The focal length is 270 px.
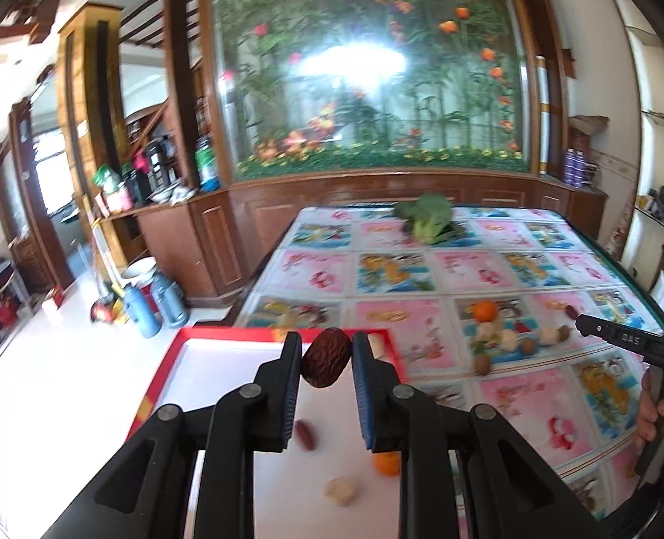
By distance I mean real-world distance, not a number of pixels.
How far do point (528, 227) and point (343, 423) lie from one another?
64.4 centimetres

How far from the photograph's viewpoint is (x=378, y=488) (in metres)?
0.164

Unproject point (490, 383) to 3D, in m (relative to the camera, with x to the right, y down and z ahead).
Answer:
(0.174, 0.123, 0.243)

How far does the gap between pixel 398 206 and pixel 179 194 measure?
1236mm

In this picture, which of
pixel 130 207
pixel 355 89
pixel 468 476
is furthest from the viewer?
pixel 130 207

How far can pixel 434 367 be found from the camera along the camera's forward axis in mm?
278

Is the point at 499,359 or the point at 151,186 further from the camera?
the point at 151,186

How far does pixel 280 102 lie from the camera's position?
1.202 m

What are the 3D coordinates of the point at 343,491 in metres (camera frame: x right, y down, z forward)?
(0.010, 0.167, 0.154)

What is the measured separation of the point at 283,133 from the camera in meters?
1.278

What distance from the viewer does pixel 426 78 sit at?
109.9 cm

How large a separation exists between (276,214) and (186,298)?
81.7 cm

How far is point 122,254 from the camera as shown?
1.541 metres

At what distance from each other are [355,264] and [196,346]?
29.9 cm

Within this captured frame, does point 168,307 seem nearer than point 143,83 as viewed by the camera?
Yes

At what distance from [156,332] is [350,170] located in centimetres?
149.3

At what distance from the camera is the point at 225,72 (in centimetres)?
110.2

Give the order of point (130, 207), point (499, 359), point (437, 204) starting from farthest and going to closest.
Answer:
point (130, 207) → point (437, 204) → point (499, 359)

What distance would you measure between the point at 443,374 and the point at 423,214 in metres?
0.331

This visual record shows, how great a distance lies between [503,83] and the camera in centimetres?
102.6

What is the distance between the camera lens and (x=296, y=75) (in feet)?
3.688

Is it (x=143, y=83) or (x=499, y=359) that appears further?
(x=143, y=83)

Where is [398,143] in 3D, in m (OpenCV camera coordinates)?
(0.350, -0.660, 1.289)
